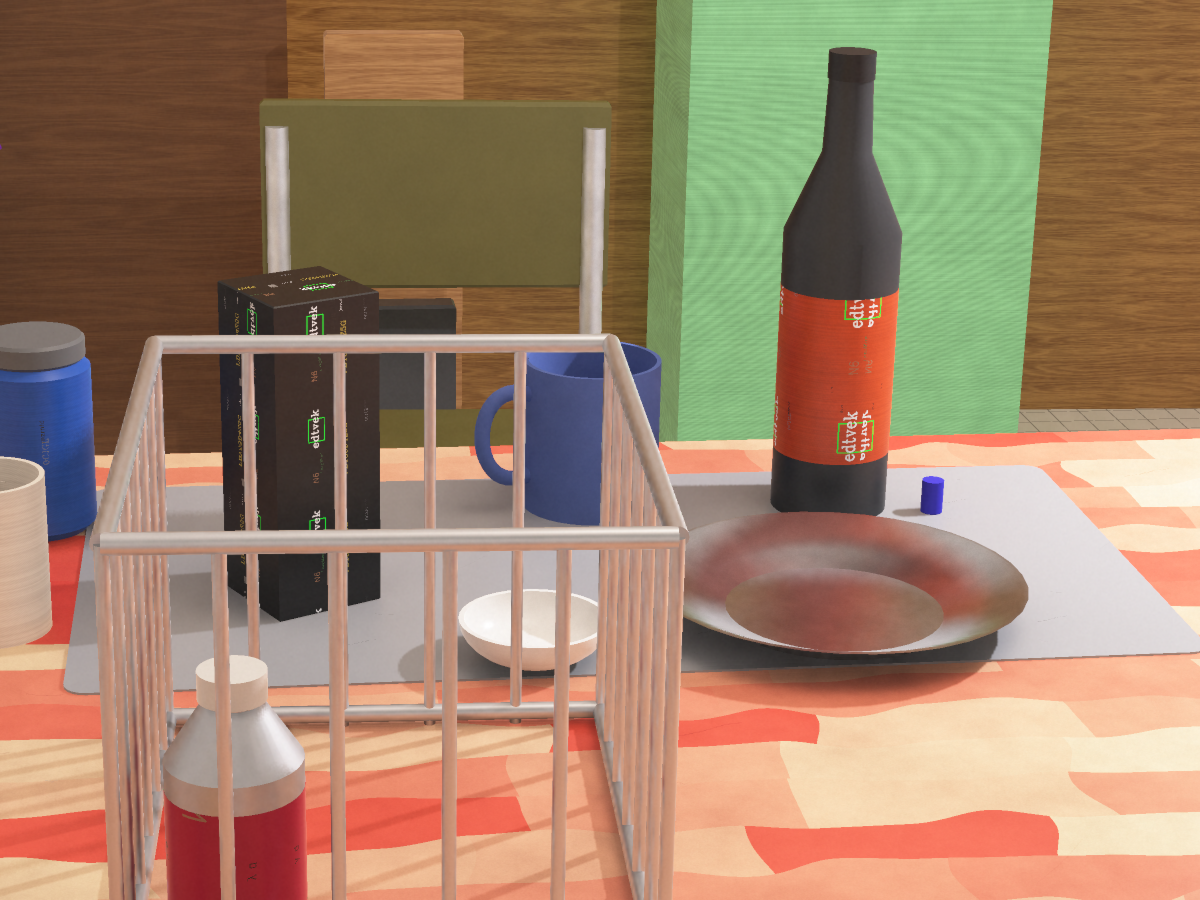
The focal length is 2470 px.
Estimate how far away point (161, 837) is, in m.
1.178
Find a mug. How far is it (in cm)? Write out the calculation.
Pixel: (23, 554)
Edges: (25, 643), (26, 460)
Apparent size = √((26 − 25)² + (643 − 460)²) = 183 px
Physical size ≈ 10.5 cm
Depth = focal length × physical size ÷ apparent size = 2470 × 10.5 ÷ 183 = 141.7 cm
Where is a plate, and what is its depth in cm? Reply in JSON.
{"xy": [846, 584], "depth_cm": 149.2}
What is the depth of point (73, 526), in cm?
154.0
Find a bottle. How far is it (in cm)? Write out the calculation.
Pixel: (838, 314)
Edges: (828, 511), (852, 47)
Apparent size = √((852 − 828)² + (511 − 47)²) = 465 px
Physical size ≈ 29.8 cm
Depth = focal length × physical size ÷ apparent size = 2470 × 29.8 ÷ 465 = 158.3 cm
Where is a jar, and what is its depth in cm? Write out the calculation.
Pixel: (51, 417)
Edges: (41, 322), (51, 540)
Apparent size = √((51 − 41)² + (540 − 322)²) = 218 px
Physical size ≈ 13.6 cm
Depth = focal length × physical size ÷ apparent size = 2470 × 13.6 ÷ 218 = 154.1 cm
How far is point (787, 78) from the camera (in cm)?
394.5
